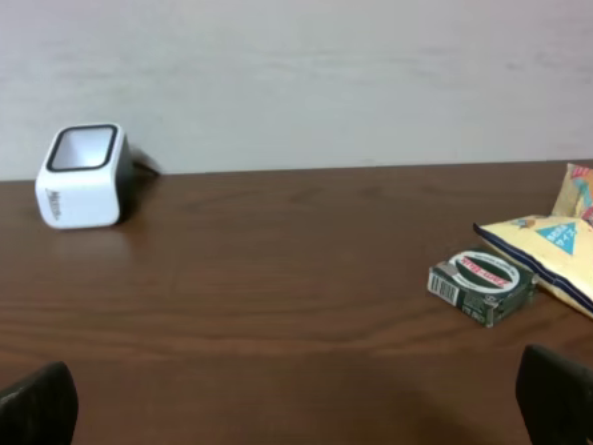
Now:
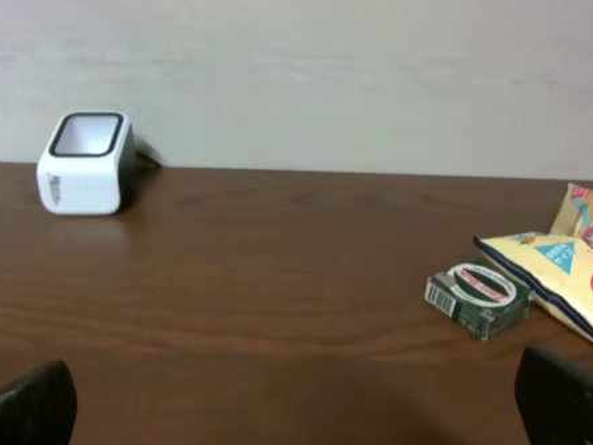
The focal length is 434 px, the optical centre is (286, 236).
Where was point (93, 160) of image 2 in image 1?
[91, 173]
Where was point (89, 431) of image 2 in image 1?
[100, 441]
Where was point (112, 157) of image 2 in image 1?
[109, 169]
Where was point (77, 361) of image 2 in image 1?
[84, 371]
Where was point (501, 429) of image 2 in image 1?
[511, 415]
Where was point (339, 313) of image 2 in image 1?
[342, 309]
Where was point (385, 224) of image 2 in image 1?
[385, 217]
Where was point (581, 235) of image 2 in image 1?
[582, 215]
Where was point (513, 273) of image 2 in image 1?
[515, 258]
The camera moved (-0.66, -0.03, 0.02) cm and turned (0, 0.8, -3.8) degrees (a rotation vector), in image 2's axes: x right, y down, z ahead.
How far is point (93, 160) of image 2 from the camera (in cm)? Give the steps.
Same point in image 1: (91, 173)
Lens distortion: small
Without the rotation = (91, 173) rotated by (0, -0.8, 3.8) degrees = (88, 160)
Parallax in x = 88 − 93 = -5 px, too small to triangulate
Depth by eye ≈ 47.0 cm
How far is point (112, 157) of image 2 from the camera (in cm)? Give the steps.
Same point in image 1: (109, 169)
Lens distortion: small
Without the rotation = (109, 169) rotated by (0, -0.8, 3.8) degrees = (107, 157)
Parallax in x = 107 − 112 = -5 px, too small to triangulate
Depth by eye ≈ 47.7 cm
